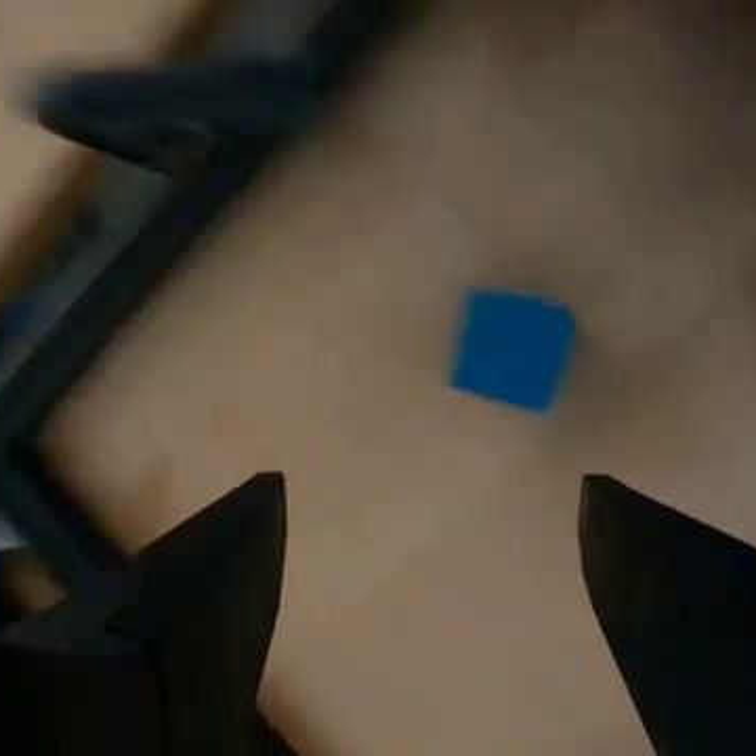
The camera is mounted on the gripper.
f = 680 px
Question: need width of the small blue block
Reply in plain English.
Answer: I'd say 1.3 inches.

